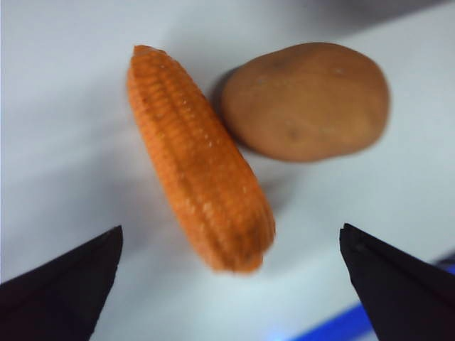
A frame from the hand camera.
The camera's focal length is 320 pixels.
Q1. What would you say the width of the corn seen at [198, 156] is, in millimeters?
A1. 42

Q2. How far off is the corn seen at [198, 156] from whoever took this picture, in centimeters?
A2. 15.4

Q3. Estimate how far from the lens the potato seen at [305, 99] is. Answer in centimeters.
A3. 15.5

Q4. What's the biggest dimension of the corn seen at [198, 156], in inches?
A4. 5.2

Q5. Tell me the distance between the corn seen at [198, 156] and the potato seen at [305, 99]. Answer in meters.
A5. 0.058

